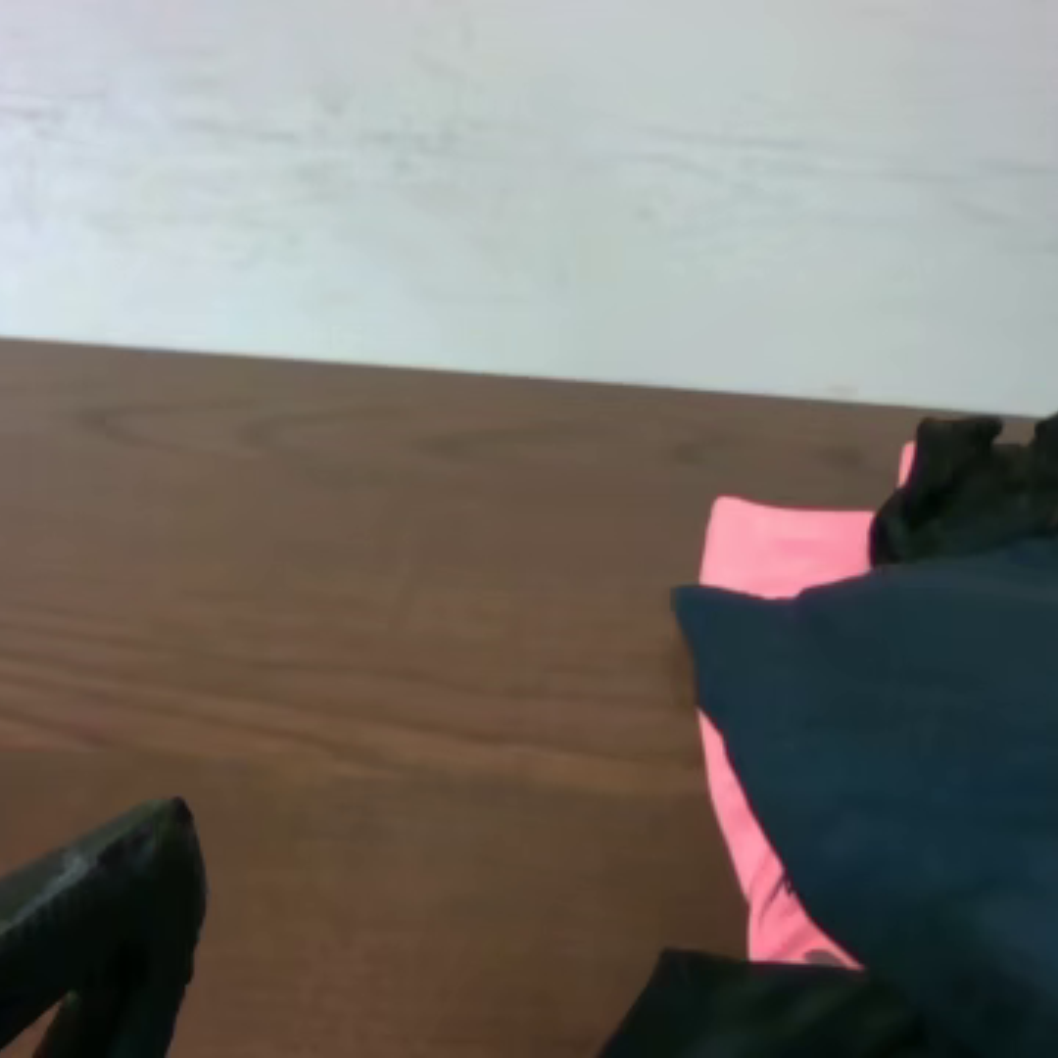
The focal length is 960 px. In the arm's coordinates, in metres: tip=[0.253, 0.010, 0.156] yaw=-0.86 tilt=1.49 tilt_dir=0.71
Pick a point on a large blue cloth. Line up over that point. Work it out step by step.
Large blue cloth: at (968, 703)
Going straight down, the gripper lands: below the picture
Gap right in the picture ≈ 0.107 m
Gap up in the picture ≈ 0.184 m
Picture right, in the arm's axes = (cos(yaw), sin(yaw)) = (cos(-0.86), sin(-0.86)) = (0.652, -0.758)
Picture up, in the arm's axes = (-sin(yaw), cos(yaw)) = (0.758, 0.652)
Move = gap right × picture right + gap up × picture up = 0.107 × (0.652, -0.758) + 0.184 × (0.758, 0.652) = (0.209, 0.039) m
Target = tip + move = (0.253, 0.010) + (0.209, 0.039) = (0.462, 0.049) m
Distance to move = √(0.209² + 0.039²) = 0.213 m
Lined up before the move (within 0.02 m)? 0.213 ≥ 0.02, so no
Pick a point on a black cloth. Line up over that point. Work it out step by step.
Black cloth: at (718, 1009)
Going straight down, the gripper lands: below the picture
Gap right in the picture ≈ 0.020 m
Gap up in the picture ≈ 0.087 m
Picture right, in the arm's axes = (cos(yaw), sin(yaw)) = (cos(-0.86), sin(-0.86)) = (0.652, -0.758)
Picture up, in the arm's axes = (-sin(yaw), cos(yaw)) = (0.758, 0.652)
Move = gap right × picture right + gap up × picture up = 0.020 × (0.652, -0.758) + 0.087 × (0.758, 0.652) = (0.079, 0.042) m
Target = tip + move = (0.253, 0.010) + (0.079, 0.042) = (0.332, 0.052) m
Distance to move = √(0.079² + 0.042²) = 0.089 m
Lined up before the move (within 0.02 m)? 0.089 ≥ 0.02, so no
